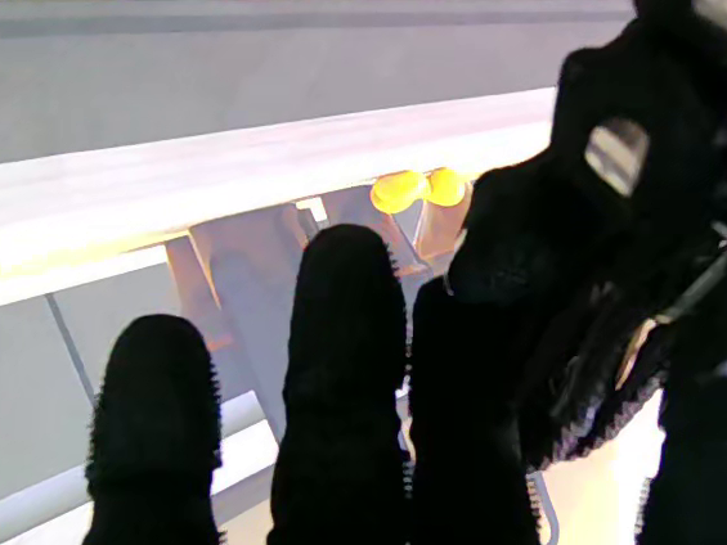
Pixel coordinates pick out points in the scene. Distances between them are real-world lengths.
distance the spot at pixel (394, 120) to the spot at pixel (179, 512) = 46.5 cm
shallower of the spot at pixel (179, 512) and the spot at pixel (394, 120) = The spot at pixel (179, 512)
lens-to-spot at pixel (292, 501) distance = 10.3 cm
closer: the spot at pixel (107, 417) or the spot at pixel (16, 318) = The spot at pixel (107, 417)
